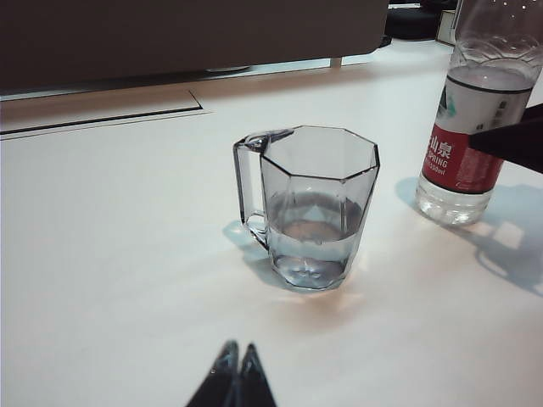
How far in front of the end effector tip, along its axis, is the bottle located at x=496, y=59 in centimeters?
=> 22.9
how to center the jaws on the bottle? left or right, up or down, how much
Use centimeters. Positive means right and down.
=> 16.3, -3.6
